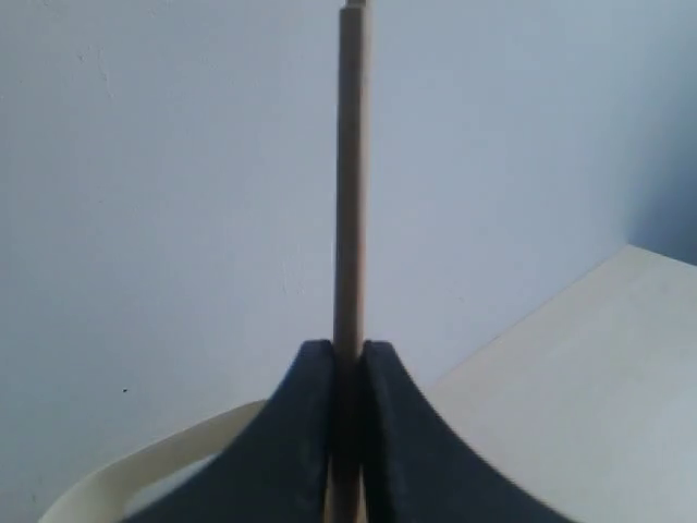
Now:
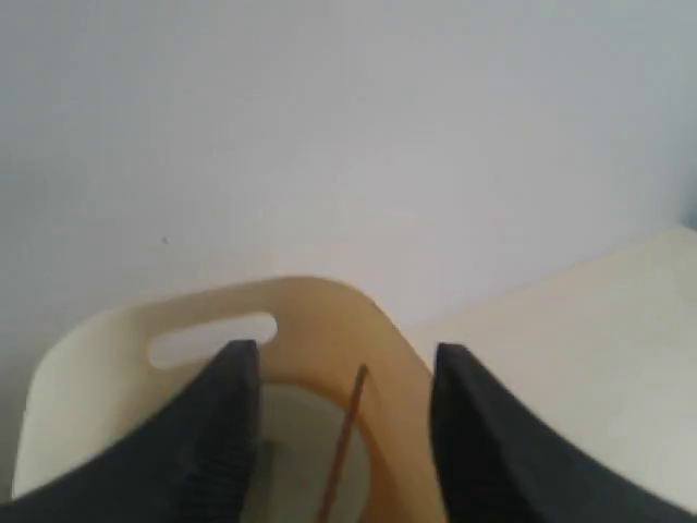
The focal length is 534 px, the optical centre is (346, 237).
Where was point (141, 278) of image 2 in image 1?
[110, 425]
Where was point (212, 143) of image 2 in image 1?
[160, 284]
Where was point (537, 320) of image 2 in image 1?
[512, 370]
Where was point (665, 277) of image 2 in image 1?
[626, 301]
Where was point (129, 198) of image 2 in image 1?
[85, 355]
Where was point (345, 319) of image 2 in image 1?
hidden
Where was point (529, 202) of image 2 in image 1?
[481, 258]
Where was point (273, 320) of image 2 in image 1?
hidden
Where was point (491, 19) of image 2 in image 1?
[406, 113]
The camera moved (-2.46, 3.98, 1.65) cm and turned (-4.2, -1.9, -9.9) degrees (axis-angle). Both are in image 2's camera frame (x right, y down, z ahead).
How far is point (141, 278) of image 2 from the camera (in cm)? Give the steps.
Same point in image 1: (110, 425)
Lens distortion: small
Without the rotation = (110, 425) rotated by (4.2, 1.9, 9.9) degrees = (111, 340)
Shift in y = 340 − 278 = 62 px
Pixels from centre = 340 − 237 = 103 px
Depth = (focal length × move down − pixels from centre × move ahead) ÷ shift = (534 × 3.98 − 103 × 1.65) ÷ 62 = (2125.32 − 169.95) ÷ 62 = 1955.37 ÷ 62 = 31.5 cm
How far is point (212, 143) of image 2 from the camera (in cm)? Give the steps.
Same point in image 1: (160, 284)
Lens distortion: small
Without the rotation = (160, 284) rotated by (4.2, 1.9, 9.9) degrees = (178, 214)
Shift in y = 214 − 143 = 71 px
Pixels from centre = 214 − 237 = -23 px
Depth = (focal length × move down − pixels from centre × move ahead) ÷ shift = (534 × 3.98 − (-23) × 1.65) ÷ 71 = (2125.32 − (-37.95)) ÷ 71 = 2163.27 ÷ 71 = 30.5 cm
